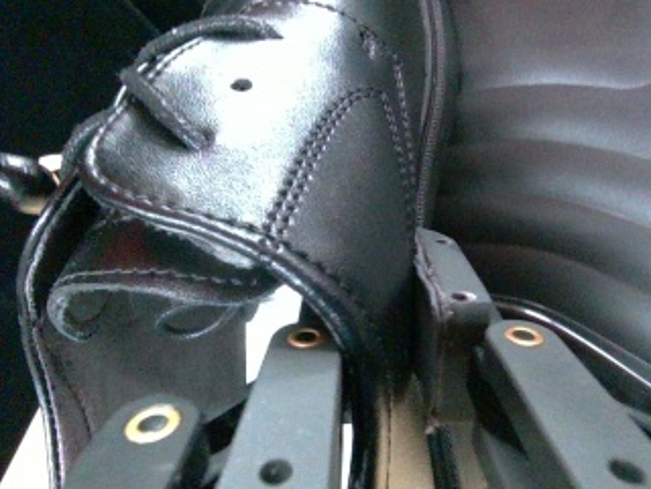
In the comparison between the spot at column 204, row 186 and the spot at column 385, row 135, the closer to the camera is the spot at column 204, row 186.
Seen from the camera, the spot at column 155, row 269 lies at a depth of 7.3 cm.
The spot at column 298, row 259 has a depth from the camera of 6.7 cm.
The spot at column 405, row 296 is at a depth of 8.5 cm.
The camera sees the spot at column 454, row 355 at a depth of 7.6 cm.
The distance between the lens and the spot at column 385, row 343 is 7.6 cm.
